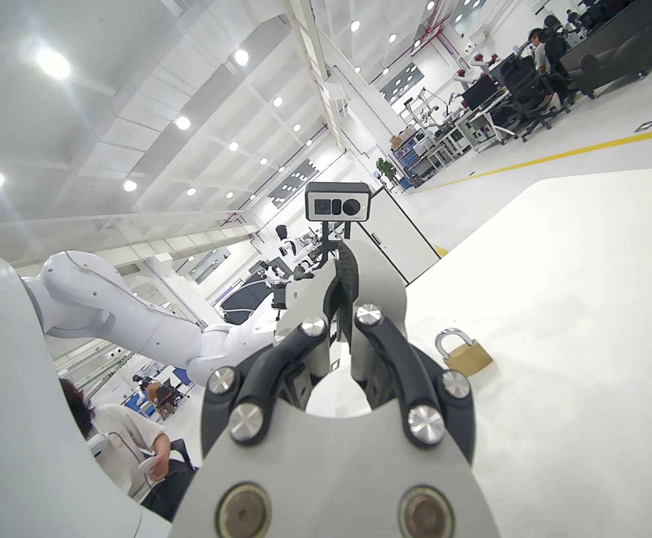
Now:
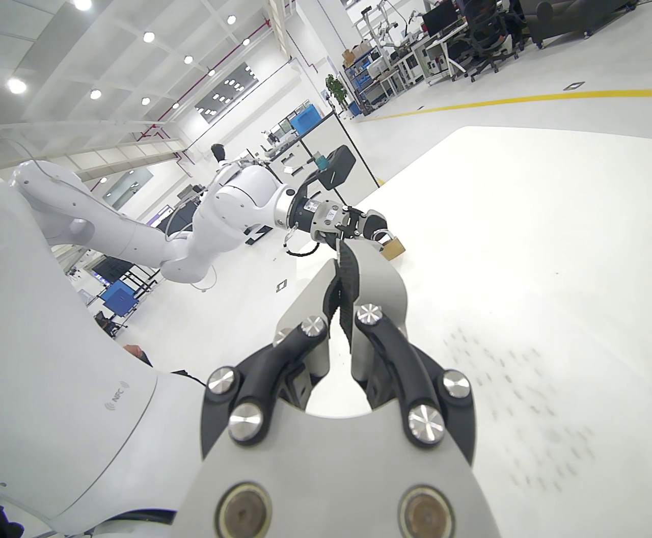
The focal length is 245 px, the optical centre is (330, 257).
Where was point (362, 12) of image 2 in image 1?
[405, 103]
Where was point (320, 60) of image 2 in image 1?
[371, 148]
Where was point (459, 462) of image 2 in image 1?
on the gripper
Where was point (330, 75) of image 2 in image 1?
[380, 158]
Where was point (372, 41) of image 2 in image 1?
[416, 125]
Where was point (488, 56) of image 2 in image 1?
[536, 116]
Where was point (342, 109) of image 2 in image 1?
[393, 185]
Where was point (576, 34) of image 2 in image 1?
[630, 77]
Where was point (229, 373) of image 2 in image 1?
on the gripper
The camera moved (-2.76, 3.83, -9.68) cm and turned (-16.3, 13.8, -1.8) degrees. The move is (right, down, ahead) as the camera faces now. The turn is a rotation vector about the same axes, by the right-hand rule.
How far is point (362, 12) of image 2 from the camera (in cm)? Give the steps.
Match in image 1: (405, 103)
Lens distortion: too large to triangulate
Estimated depth: about 523.1 cm
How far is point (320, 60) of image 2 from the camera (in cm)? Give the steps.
Match in image 1: (371, 148)
Lens distortion: too large to triangulate
Estimated depth: about 590.2 cm
